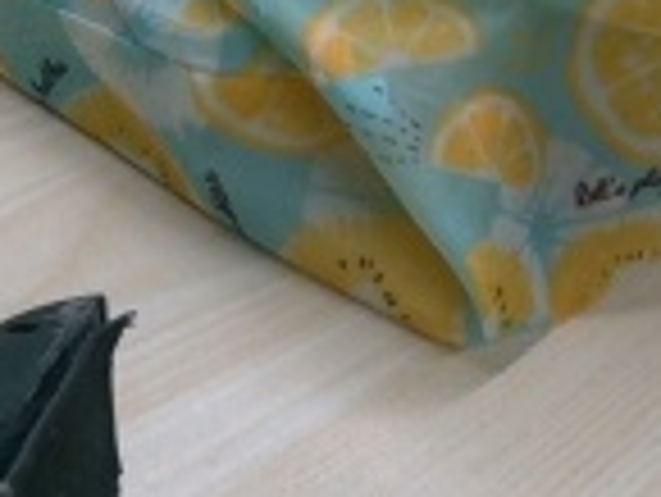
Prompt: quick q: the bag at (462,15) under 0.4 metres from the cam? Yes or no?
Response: Yes.

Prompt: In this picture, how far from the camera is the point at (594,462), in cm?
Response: About 21.3 centimetres.

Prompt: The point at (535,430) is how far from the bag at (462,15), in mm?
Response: About 90 millimetres.

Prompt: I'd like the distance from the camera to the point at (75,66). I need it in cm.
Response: About 23.2 centimetres.

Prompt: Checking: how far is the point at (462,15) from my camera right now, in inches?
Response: About 7.8 inches.

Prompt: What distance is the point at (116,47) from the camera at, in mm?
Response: About 220 millimetres.

